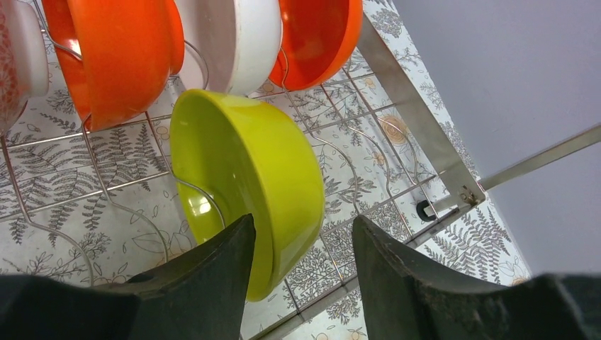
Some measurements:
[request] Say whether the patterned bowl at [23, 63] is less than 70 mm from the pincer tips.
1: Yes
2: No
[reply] 2
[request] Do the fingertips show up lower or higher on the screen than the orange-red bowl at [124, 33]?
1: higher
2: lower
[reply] 2
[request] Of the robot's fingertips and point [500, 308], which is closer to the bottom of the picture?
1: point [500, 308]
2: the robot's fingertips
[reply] 1
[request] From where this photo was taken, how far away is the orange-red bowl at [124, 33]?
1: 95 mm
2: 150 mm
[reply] 2
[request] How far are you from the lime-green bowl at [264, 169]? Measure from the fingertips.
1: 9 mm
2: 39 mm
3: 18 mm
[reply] 2
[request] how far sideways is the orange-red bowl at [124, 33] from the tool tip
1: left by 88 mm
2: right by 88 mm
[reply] 1
